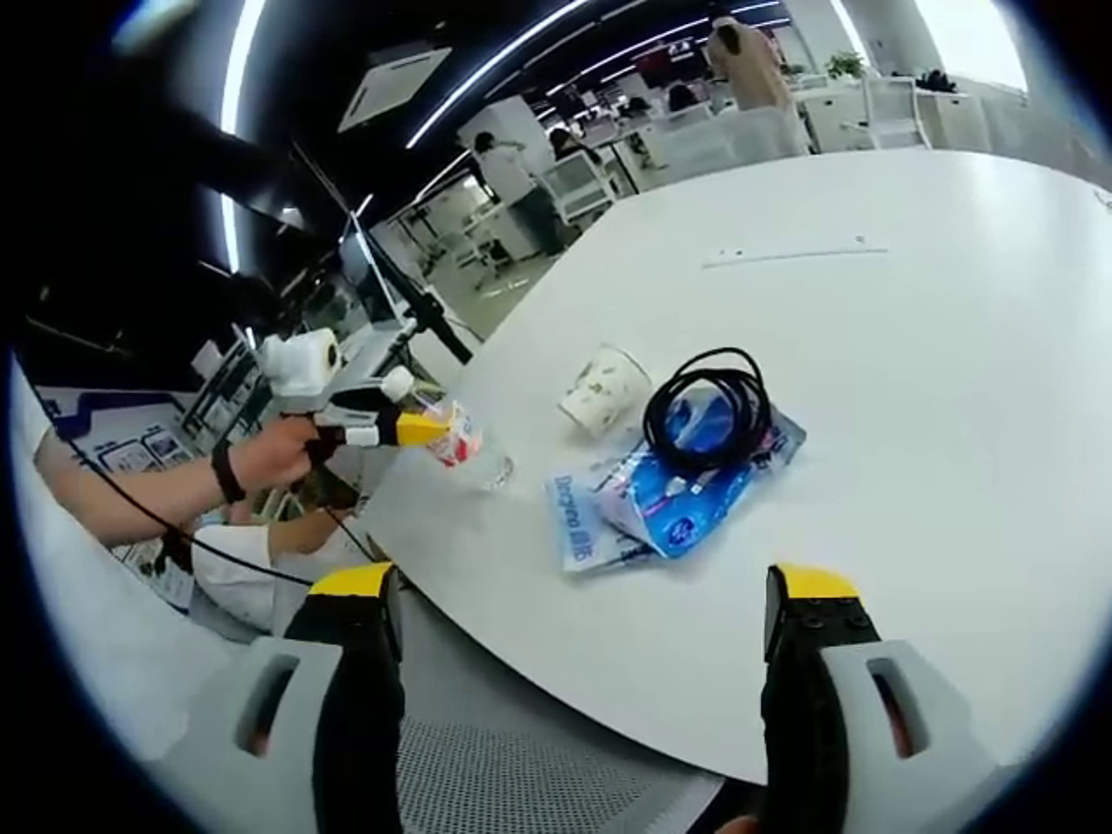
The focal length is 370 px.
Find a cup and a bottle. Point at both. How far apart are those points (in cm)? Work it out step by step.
Cup: pixel (612, 383), depth ≈ 35.2 cm
Bottle: pixel (464, 450), depth ≈ 35.4 cm
Gap across the image ≈ 16.0 cm
Depth gap = 35.4 - 35.2 = 0.2 cm
Total distance = √(gap across the image² + depth gap²) = √(16.0² + 0.2²) = 16.0 cm
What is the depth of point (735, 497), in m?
0.24
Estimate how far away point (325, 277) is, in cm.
387.3
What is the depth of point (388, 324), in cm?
65.5
